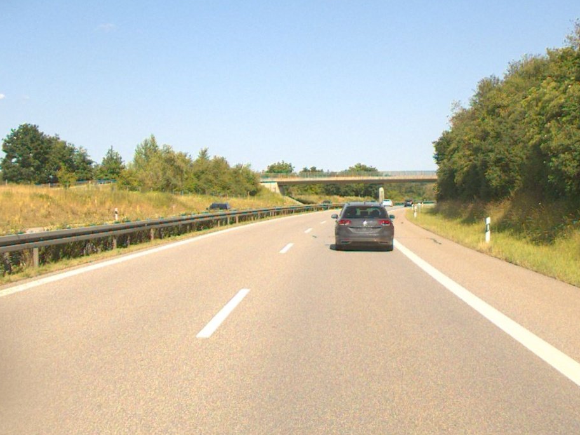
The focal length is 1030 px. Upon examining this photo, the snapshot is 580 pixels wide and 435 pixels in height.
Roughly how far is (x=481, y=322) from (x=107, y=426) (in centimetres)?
715

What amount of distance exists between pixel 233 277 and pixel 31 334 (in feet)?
26.5

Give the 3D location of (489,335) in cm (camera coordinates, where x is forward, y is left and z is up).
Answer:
(1170, -229, -129)

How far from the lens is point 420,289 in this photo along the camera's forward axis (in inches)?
689

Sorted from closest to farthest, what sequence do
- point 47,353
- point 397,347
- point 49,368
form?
point 49,368, point 47,353, point 397,347

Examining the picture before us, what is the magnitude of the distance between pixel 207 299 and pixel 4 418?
8.42m

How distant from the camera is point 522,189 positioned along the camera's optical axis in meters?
56.0

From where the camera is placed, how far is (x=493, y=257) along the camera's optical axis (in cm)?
2746

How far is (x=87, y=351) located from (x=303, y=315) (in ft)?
13.1

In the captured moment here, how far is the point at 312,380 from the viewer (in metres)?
8.57

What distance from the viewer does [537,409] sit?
25.1 ft

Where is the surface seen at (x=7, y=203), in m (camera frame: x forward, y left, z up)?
(76.19, 20.65, 1.00)

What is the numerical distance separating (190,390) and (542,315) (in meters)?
6.96

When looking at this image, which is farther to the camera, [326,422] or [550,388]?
[550,388]

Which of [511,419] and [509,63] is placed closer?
[511,419]

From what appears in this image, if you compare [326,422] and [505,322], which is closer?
[326,422]

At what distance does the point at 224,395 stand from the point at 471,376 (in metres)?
2.33

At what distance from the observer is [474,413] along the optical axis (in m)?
7.39

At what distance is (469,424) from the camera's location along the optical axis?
23.1 ft

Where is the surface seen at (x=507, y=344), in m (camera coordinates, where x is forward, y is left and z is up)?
(10.92, -2.34, -1.30)

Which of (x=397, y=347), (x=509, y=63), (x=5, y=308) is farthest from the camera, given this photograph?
(x=509, y=63)

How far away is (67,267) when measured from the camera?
21.8 m

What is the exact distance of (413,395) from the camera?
8096 millimetres
